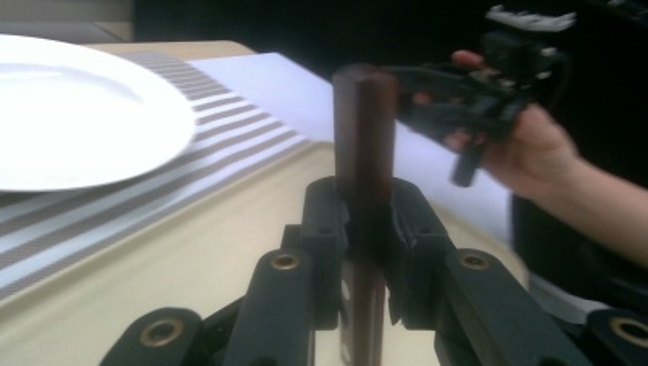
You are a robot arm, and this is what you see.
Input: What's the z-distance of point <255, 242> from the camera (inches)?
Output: 10.7 in.
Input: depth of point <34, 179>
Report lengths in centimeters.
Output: 21.6 cm.
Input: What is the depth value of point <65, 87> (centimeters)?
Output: 32.1 cm.
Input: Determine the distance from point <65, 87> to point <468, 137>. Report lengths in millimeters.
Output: 370 mm.
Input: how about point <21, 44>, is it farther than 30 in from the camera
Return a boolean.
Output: False
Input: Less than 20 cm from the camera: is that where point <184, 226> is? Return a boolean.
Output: False
